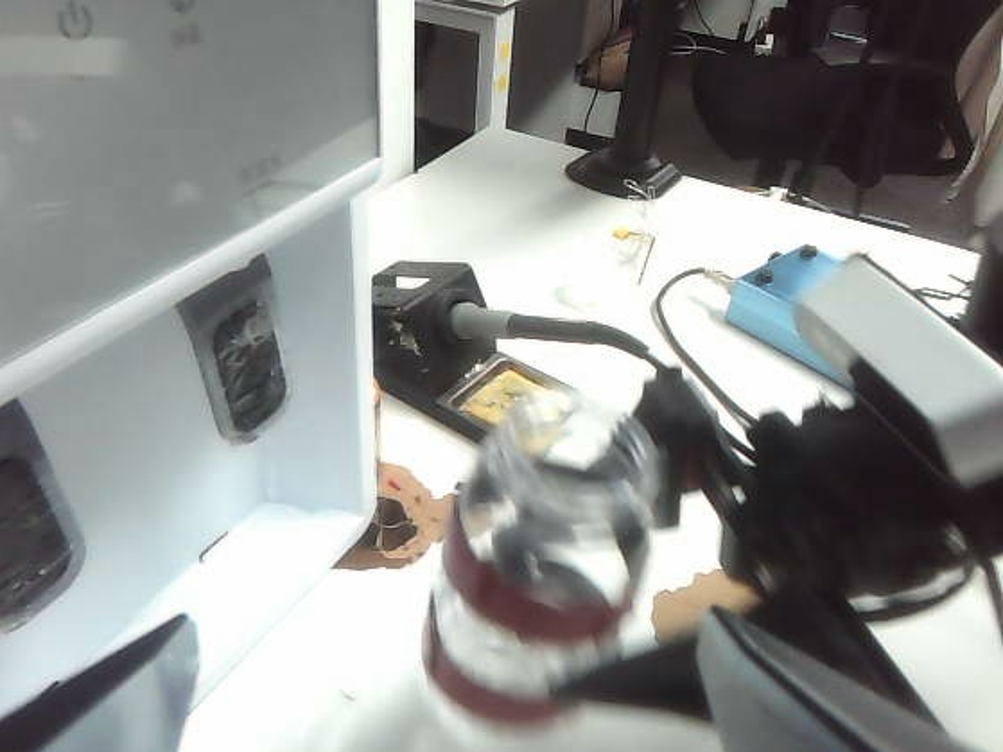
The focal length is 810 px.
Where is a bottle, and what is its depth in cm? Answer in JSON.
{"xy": [546, 542], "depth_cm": 22.3}
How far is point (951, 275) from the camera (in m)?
0.656
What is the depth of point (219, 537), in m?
0.426
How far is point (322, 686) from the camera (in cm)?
38.9
